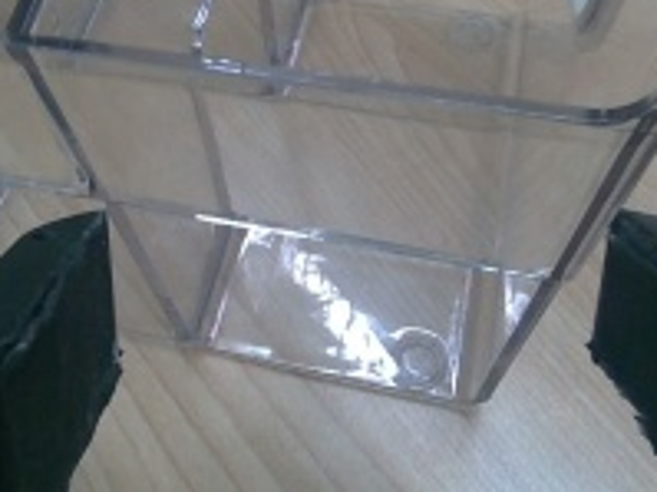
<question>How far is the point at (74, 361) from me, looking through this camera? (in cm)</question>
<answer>~8.4 centimeters</answer>
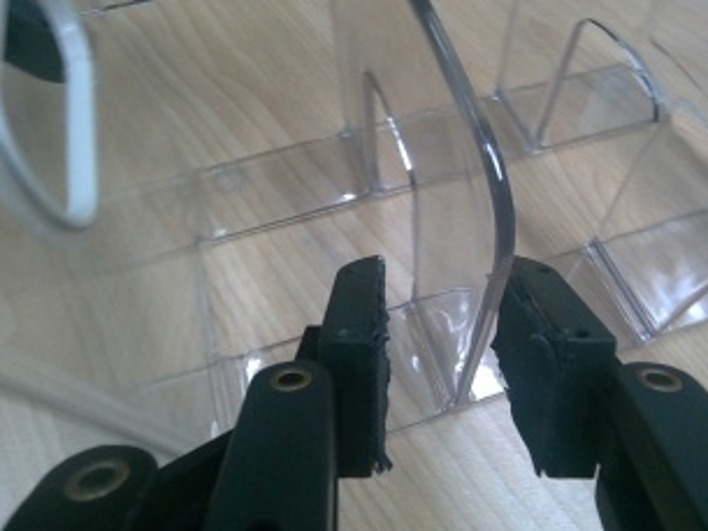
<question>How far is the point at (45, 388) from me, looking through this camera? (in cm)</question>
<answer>~20.0 centimeters</answer>
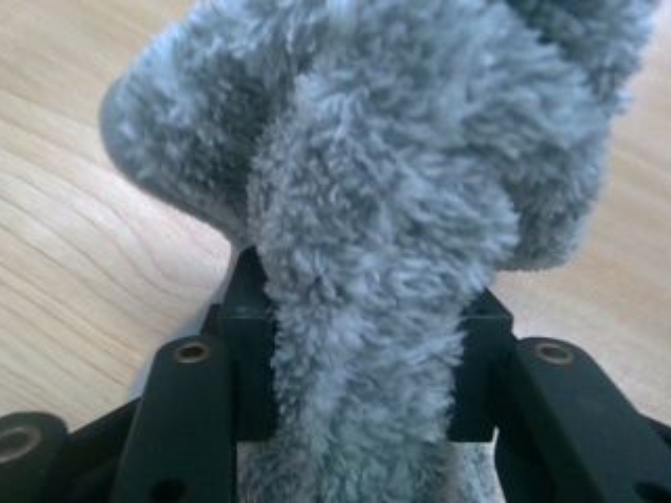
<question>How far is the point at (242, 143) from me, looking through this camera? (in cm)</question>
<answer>~7.7 centimeters</answer>
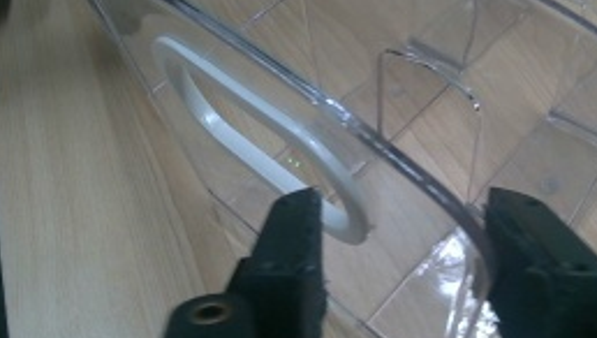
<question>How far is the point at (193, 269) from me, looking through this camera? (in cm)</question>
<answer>~24.6 centimeters</answer>
